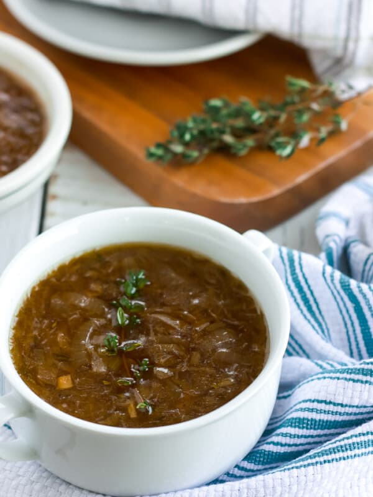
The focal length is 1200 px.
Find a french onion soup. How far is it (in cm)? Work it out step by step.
Location: (139, 337)
Endpoints: (10, 340), (266, 333)
Size in pixels = sqrt((266 - 10)^2 + (340 - 333)^2) = 256 px
Real size: about 11.0 cm
Depth = focal length * real size / size in pixels = 1200 * 11.0 / 256 = 51.6 cm
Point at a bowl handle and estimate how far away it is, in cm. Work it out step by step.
Location: (261, 242)
Endpoints: (246, 231), (274, 255)
Size in pixels = sqrt((274 - 246)^2 + (255 - 231)^2) = 37 px
Real size: about 1.7 cm
Depth = focal length * real size / size in pixels = 1200 * 1.7 / 37 = 55.1 cm
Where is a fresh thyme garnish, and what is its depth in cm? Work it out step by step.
Location: (255, 124)
Endpoints: (147, 148), (341, 104)
Size in pixels = sqrt((341 - 147)^2 + (148 - 104)^2) = 199 px
Real size: about 11.3 cm
Depth = focal length * real size / size in pixels = 1200 * 11.3 / 199 = 68.1 cm
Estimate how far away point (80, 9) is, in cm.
76.0
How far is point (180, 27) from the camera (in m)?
0.75
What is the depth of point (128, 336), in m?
0.52
